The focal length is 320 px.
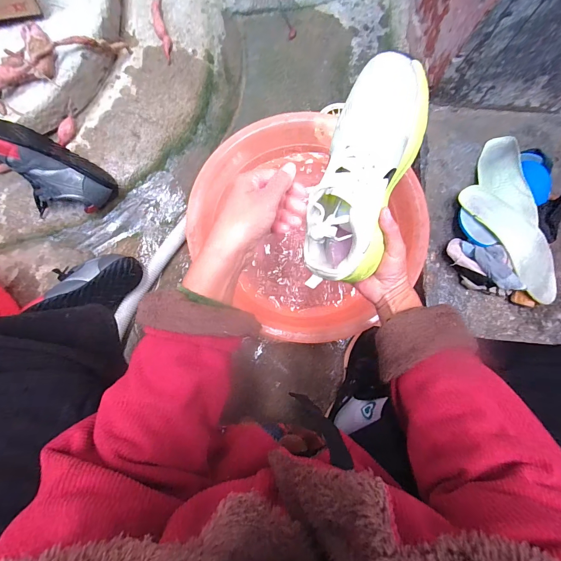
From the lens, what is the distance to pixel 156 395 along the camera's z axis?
10.53 inches

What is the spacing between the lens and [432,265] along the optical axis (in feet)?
1.985

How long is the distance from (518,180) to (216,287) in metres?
0.617

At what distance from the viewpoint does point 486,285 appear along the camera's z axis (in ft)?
1.926

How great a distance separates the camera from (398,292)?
42.0 cm

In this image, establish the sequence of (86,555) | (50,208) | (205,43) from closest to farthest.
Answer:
(86,555) → (50,208) → (205,43)

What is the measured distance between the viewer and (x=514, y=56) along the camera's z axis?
54.4 centimetres

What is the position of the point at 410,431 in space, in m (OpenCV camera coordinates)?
(0.142, 0.165, 0.347)

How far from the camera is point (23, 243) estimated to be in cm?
65.5

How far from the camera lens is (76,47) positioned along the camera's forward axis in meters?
0.608

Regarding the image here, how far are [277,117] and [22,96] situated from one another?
473 mm

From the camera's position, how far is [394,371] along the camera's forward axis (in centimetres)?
37.2

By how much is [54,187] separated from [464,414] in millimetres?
728

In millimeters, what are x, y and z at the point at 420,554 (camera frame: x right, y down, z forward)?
(51, 100, 116)

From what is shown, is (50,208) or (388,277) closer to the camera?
(388,277)

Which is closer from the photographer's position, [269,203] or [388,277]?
[269,203]

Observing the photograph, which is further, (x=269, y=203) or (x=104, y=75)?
(x=104, y=75)

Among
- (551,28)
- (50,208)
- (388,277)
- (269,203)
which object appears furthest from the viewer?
(50,208)

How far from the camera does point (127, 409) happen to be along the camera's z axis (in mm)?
267

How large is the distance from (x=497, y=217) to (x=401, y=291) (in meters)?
0.317

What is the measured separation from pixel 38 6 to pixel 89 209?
372 millimetres

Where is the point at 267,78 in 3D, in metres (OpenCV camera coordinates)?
(-0.034, -0.517, 0.811)

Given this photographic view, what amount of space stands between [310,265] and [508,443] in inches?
10.06
